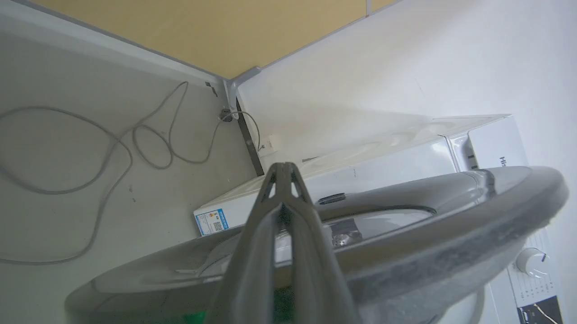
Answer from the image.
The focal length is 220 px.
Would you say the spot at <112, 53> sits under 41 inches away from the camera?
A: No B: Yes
B

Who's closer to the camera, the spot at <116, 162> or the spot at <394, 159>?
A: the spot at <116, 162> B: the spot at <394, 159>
B

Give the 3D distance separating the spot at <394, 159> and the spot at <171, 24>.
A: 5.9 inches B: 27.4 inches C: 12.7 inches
B

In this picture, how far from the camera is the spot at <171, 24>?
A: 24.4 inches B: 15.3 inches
A

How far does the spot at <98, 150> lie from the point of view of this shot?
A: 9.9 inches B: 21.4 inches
B

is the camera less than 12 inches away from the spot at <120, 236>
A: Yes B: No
B

